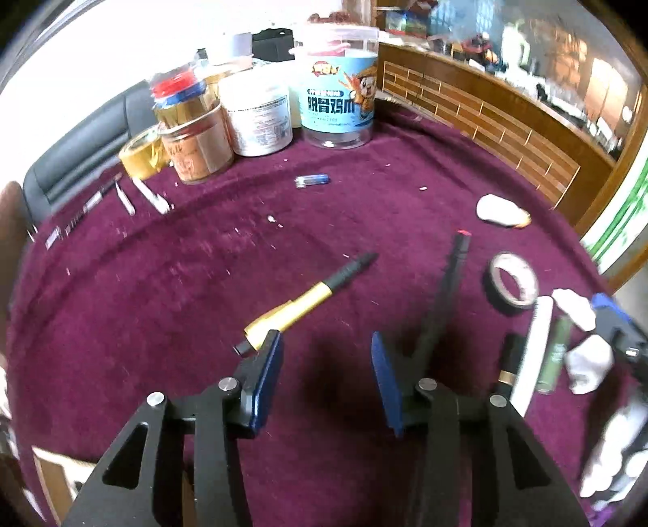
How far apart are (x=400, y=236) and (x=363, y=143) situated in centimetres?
15.6

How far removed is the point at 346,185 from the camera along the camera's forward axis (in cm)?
24.8

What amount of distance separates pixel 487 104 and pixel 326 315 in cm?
88.6

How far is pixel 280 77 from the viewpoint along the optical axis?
22.7 cm

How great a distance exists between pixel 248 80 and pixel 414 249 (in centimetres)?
25.5

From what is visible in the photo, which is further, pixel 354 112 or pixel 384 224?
pixel 354 112

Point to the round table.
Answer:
[121, 324]

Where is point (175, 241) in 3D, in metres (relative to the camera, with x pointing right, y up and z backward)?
(-0.146, 0.023, -0.213)

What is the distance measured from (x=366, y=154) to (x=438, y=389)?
0.28m

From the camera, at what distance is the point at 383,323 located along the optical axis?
0.17m

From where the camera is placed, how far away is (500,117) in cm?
56.2

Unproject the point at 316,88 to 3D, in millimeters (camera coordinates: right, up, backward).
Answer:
(-9, 193, -226)

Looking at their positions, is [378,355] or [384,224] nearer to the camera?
[378,355]

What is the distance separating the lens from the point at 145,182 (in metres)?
0.28

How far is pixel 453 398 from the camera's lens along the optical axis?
0.06m

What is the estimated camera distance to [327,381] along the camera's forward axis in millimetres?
146

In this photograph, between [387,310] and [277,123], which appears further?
[277,123]

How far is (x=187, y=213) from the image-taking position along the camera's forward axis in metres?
0.23
